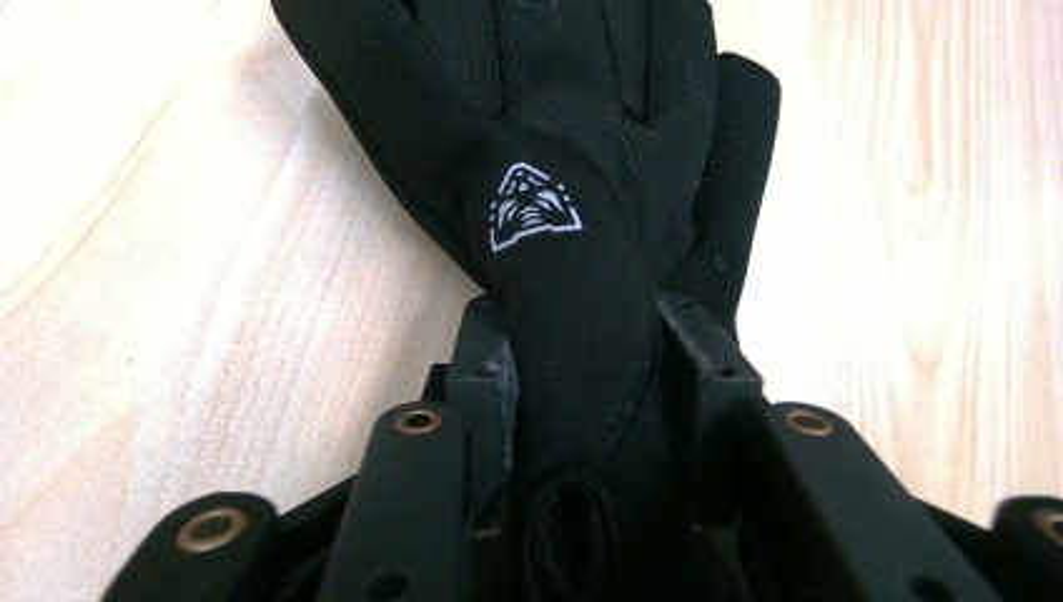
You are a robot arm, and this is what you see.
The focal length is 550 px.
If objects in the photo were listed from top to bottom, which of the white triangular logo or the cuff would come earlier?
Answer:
The white triangular logo
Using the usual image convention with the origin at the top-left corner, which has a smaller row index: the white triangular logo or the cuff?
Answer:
The white triangular logo
